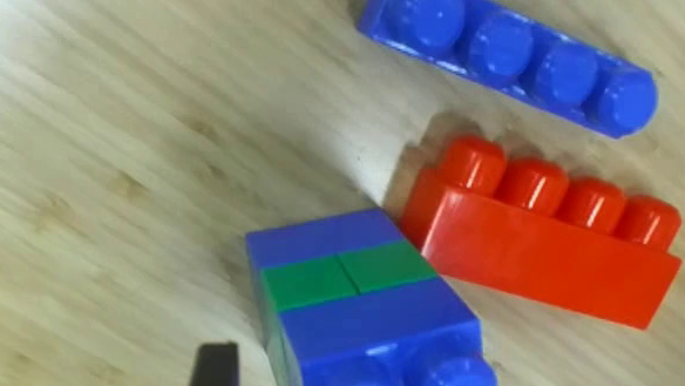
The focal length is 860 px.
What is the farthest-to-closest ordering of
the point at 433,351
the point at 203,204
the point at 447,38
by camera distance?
the point at 203,204
the point at 447,38
the point at 433,351

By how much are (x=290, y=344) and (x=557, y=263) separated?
154mm

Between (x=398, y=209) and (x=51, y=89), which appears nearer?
(x=51, y=89)

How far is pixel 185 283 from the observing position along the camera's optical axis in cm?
38.5

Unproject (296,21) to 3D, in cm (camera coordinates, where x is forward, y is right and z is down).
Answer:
(35.8, -1.9, -6.9)

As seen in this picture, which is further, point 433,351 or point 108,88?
point 108,88

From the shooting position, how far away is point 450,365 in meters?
0.276

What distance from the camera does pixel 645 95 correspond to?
1.194 ft

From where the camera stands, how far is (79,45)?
0.341 meters

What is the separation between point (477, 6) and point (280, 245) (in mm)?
125

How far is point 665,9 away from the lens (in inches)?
15.53

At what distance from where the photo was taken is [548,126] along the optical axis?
401 mm

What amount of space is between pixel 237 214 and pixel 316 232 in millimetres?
37

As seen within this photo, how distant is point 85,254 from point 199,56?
0.099 meters

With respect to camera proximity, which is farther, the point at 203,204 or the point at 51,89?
the point at 203,204

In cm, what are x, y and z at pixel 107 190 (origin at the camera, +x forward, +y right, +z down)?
(36.3, -9.9, -0.1)

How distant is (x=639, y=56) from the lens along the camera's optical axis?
0.399 meters

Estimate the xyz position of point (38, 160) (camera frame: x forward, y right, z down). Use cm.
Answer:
(35.1, -12.4, -1.3)

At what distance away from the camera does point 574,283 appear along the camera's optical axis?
0.396 metres

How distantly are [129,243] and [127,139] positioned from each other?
0.153 feet

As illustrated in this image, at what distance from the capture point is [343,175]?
0.385 meters

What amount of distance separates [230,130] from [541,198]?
0.454ft

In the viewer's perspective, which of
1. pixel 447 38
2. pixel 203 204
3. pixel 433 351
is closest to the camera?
pixel 433 351
